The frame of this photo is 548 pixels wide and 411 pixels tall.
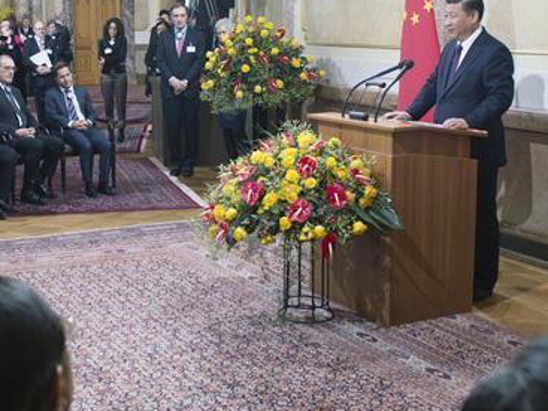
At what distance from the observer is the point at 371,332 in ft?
13.6

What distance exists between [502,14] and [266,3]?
3859 millimetres

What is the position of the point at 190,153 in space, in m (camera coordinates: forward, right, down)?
(8.46, -0.77, -0.48)

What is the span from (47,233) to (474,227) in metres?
2.90

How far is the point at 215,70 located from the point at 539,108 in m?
2.91

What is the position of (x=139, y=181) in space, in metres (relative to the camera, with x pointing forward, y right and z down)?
(7.98, -1.18, -0.21)

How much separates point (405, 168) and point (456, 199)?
325 mm

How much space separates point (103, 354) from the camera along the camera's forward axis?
3800mm

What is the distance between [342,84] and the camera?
7165 millimetres

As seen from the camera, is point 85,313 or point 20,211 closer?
point 85,313

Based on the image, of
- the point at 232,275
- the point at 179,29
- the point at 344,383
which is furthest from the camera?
the point at 179,29

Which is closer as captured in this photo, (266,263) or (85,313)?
(85,313)

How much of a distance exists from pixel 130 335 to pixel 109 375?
18.7 inches

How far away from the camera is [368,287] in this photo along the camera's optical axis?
4.32m

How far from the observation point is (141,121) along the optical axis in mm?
11769

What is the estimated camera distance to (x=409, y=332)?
4157mm

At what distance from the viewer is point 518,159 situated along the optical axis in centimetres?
547

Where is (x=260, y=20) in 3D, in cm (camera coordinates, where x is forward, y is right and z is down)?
(752, -11, -152)

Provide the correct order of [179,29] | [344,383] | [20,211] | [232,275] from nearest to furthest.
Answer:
[344,383], [232,275], [20,211], [179,29]

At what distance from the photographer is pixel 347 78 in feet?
23.4

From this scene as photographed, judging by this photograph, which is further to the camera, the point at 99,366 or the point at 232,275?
the point at 232,275

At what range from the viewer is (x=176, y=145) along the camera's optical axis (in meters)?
8.57

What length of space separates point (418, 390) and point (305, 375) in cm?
42
